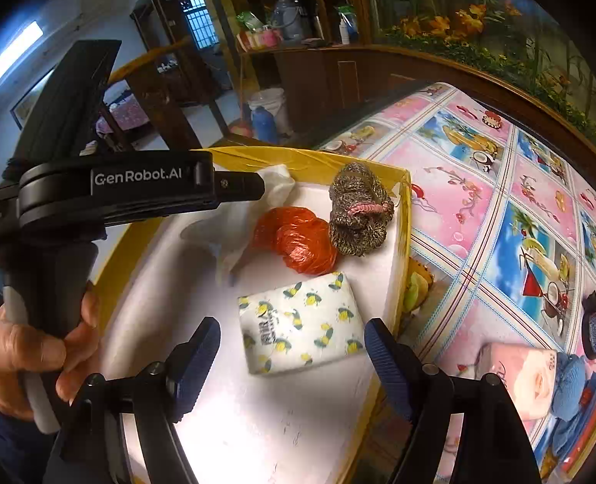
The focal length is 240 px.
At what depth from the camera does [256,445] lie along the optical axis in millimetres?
111

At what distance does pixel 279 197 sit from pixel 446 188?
177mm

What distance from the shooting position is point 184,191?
0.281ft

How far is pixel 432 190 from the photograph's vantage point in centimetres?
21.6

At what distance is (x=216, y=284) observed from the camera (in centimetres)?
18.3

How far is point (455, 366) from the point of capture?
123 mm

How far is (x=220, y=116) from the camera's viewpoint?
2.812 feet

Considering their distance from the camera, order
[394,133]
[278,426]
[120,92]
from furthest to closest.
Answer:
[120,92] → [394,133] → [278,426]

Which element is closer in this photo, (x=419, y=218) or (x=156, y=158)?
(x=156, y=158)

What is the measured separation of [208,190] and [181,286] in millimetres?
128

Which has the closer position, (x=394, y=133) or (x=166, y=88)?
(x=394, y=133)

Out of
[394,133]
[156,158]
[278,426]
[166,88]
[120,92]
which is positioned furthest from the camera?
[120,92]

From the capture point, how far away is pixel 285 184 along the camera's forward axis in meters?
0.20

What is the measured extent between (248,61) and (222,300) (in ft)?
6.69

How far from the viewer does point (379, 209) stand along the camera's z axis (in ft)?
0.52

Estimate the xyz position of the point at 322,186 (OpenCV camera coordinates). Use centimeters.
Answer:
(2.3, -5.3, 22.2)

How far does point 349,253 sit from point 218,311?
0.11m

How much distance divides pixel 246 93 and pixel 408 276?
85.38 inches

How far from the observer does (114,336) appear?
16.3 cm

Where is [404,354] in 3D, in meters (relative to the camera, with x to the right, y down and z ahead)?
(0.041, 0.042, 0.077)

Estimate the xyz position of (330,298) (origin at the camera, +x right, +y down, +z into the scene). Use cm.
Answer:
(2.0, 3.4, 14.0)

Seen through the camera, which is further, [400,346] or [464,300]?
[464,300]

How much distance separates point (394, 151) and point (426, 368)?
250 mm
